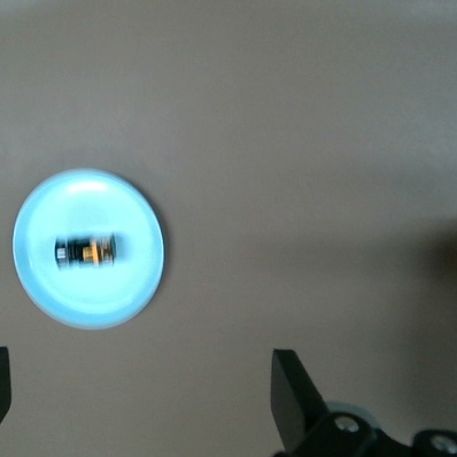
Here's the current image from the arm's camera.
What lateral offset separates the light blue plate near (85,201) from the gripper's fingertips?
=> Estimate: 0.089 m to the left.
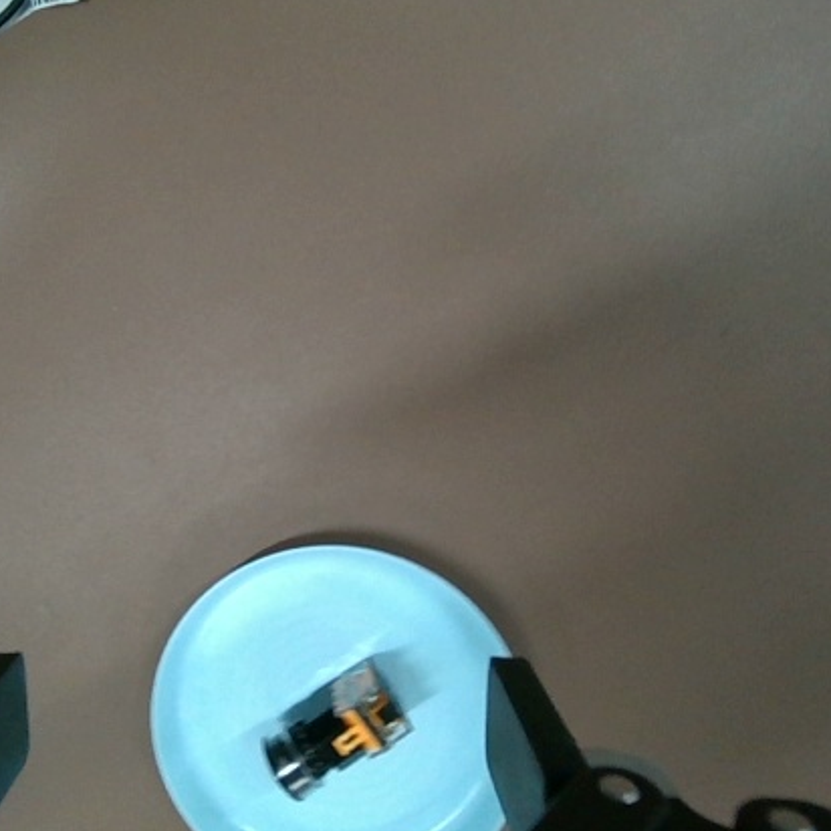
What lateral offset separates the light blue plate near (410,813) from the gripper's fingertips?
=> Estimate: 0.062 m to the right.
